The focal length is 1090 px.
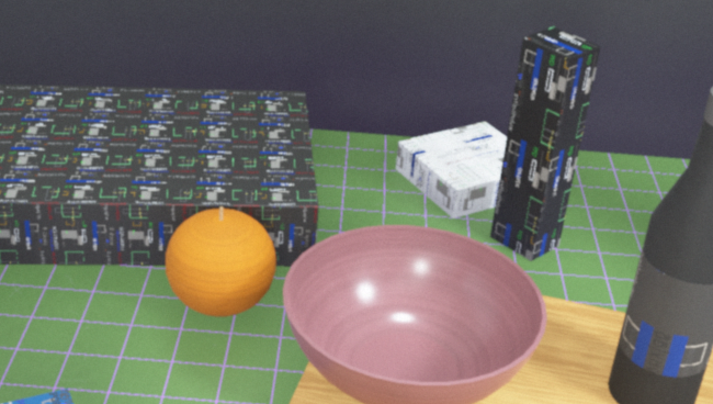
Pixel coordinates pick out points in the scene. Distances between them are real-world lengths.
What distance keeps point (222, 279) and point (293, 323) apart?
8.7 centimetres

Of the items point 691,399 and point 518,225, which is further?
point 518,225

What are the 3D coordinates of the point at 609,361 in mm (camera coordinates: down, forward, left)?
(116, 790, -183)

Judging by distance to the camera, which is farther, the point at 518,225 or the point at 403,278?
the point at 518,225

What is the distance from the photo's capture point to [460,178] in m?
0.944

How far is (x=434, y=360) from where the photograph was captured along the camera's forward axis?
770 mm

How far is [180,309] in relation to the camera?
0.809m

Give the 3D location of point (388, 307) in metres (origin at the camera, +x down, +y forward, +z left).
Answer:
(0.078, 0.803, -0.024)

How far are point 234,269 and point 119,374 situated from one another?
0.106 metres

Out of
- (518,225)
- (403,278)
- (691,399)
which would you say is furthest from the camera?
(518,225)

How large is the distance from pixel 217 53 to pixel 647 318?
2.069 ft

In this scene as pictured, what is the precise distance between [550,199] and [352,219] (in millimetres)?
170

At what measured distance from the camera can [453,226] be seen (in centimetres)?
93.4

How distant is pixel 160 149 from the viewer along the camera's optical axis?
89.4 centimetres

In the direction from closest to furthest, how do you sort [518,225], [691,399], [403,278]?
[691,399] → [403,278] → [518,225]

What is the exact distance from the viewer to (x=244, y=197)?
0.841m

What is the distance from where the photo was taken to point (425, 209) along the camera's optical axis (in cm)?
95.5

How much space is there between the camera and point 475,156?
3.214ft

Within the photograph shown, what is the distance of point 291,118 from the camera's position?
37.72 inches

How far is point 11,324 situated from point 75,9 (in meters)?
0.485

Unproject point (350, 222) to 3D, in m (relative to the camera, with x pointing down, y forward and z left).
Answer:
(0.017, 0.928, 0.005)

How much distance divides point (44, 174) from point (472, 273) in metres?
0.341

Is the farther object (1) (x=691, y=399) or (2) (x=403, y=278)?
(2) (x=403, y=278)
